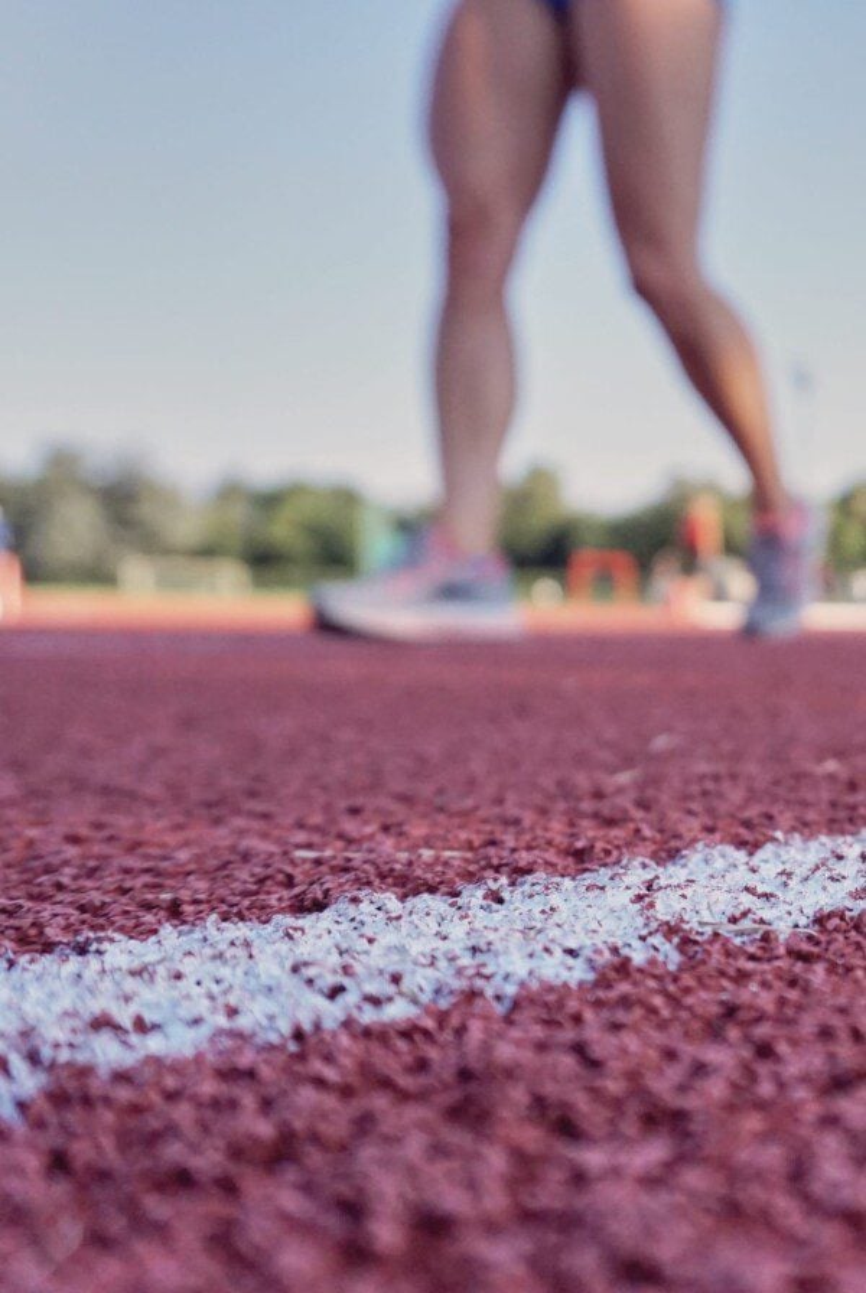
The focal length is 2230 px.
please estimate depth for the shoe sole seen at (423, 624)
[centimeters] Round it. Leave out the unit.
273
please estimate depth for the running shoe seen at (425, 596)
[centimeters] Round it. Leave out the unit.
274
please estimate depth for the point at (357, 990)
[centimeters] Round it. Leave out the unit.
127
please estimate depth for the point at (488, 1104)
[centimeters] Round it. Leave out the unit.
121
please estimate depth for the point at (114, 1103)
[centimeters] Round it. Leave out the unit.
122
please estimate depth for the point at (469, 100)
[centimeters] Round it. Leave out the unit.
261
